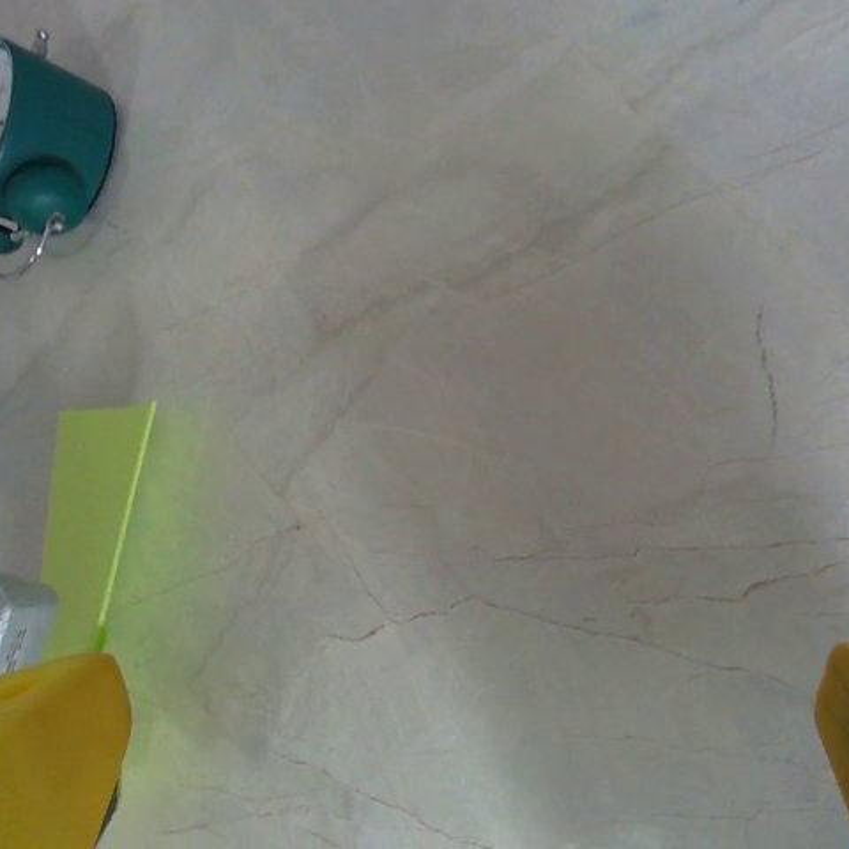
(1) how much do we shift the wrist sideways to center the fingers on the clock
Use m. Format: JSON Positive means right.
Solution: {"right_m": -0.210}
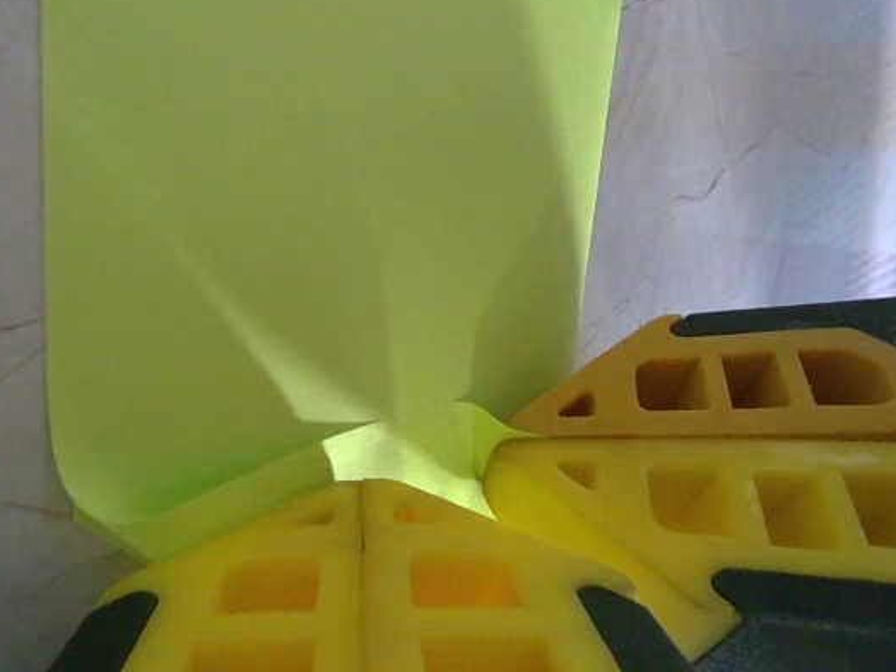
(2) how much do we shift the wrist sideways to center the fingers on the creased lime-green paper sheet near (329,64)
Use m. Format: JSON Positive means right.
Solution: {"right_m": -0.004}
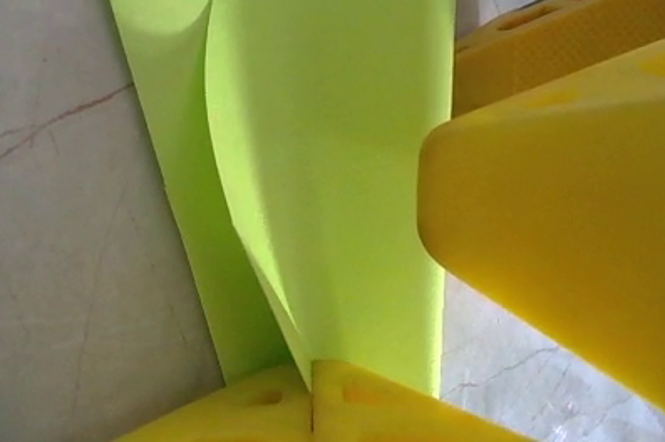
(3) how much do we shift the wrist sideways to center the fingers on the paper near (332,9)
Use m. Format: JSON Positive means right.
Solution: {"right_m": 0.003}
